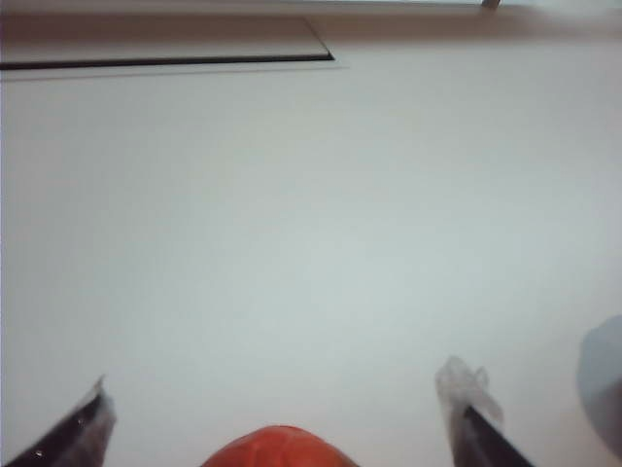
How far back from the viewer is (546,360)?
255 mm

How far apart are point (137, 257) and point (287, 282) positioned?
0.288ft

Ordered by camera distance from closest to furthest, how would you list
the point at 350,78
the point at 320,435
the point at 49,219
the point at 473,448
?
the point at 473,448 → the point at 320,435 → the point at 49,219 → the point at 350,78

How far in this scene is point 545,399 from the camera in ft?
0.782

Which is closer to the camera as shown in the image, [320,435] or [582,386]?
[320,435]

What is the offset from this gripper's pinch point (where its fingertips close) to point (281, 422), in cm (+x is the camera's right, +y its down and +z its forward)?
(-0.8, 5.0, 11.2)

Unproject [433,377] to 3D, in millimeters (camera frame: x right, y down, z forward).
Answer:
(61, 76, 236)

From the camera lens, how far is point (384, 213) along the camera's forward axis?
0.317 meters

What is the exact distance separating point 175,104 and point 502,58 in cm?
39.5

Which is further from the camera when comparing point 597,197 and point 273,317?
point 597,197

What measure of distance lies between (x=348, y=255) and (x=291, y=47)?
281mm

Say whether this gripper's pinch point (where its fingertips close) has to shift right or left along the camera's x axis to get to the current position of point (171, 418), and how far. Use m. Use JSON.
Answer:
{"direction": "left", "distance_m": 0.057}

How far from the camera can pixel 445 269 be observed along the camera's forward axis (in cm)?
29.0

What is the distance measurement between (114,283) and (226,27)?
1.098ft

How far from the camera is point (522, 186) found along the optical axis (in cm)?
36.8

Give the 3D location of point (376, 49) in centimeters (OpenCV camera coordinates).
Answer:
(6.4, -20.7, 49.5)

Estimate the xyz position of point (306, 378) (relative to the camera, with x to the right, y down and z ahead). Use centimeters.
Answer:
(-0.6, 7.3, 22.4)

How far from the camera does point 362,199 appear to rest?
1.058 ft

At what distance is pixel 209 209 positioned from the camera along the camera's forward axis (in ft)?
0.955

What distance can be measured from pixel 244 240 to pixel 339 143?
0.134 metres

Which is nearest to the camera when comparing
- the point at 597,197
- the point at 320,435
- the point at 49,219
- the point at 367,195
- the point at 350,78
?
the point at 320,435

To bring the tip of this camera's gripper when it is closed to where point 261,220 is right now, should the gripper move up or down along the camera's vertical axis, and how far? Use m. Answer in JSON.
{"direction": "up", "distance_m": 0.047}

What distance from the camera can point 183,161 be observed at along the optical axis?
1.043ft

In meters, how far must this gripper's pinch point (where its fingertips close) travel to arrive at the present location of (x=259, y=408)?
0.125

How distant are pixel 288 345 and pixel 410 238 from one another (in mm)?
120

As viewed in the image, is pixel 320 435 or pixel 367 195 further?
pixel 367 195

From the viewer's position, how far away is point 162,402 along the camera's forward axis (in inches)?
8.05
